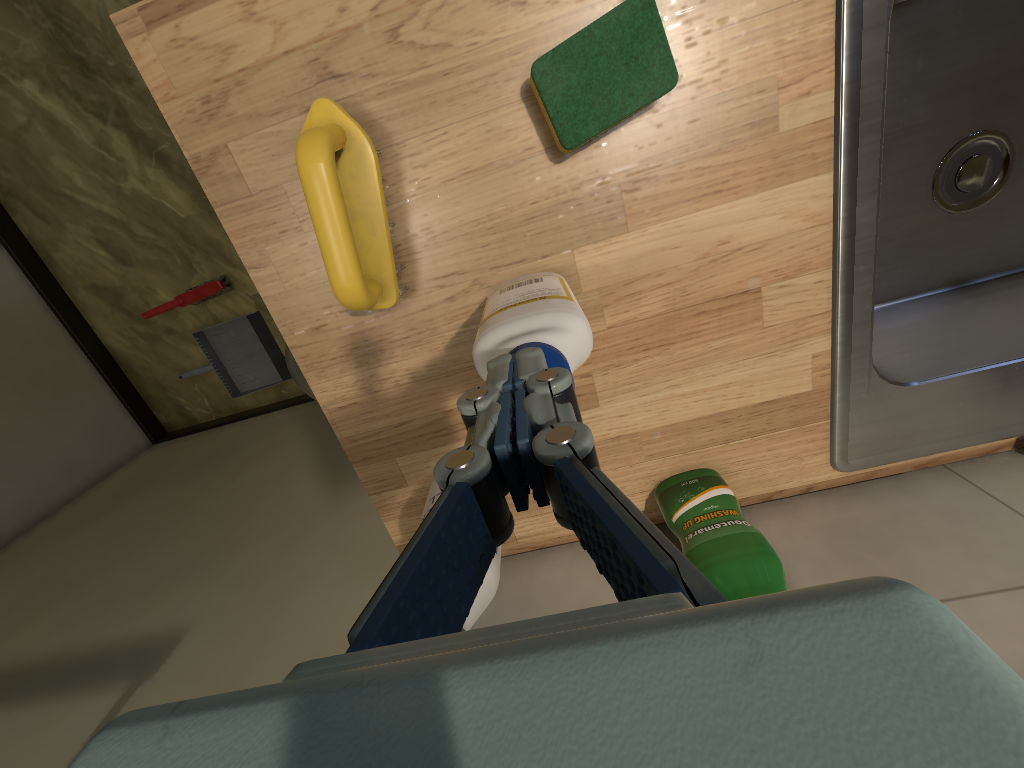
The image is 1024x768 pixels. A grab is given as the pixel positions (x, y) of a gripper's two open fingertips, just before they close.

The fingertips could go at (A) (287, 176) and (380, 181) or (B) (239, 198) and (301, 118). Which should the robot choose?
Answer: A

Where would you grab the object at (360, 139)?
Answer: [[307, 254], [393, 231]]

